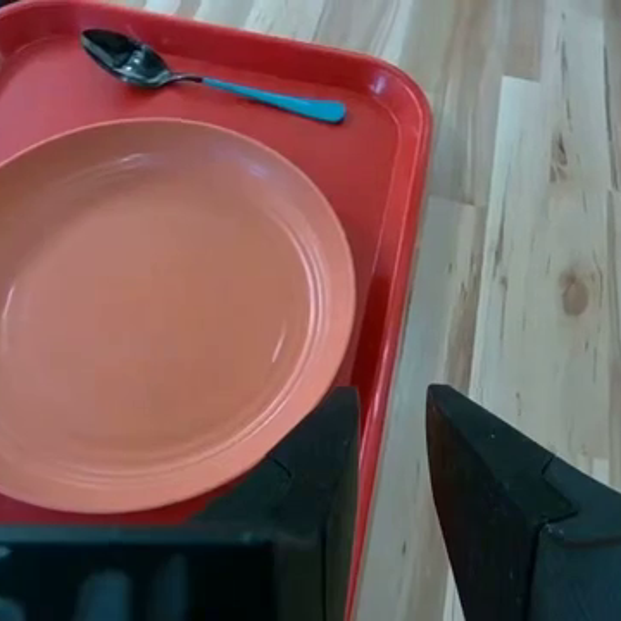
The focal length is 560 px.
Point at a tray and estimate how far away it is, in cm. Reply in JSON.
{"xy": [19, 88], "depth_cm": 41.8}
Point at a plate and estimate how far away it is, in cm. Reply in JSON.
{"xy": [126, 307], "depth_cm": 34.1}
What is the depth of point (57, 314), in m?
0.335
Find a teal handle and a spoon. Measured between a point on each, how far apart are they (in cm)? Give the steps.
Teal handle: pixel (326, 111), depth ≈ 42.6 cm
Spoon: pixel (123, 54), depth ≈ 41.3 cm
Offset in the image plane ≈ 15.6 cm
Depth offset = 42.6 - 41.3 = 1.3 cm
Straight-line distance = √(offset in the image plane² + depth offset²) = √(15.6² + 1.3²) = 15.7 cm
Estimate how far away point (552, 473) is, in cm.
7.1
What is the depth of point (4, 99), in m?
0.412
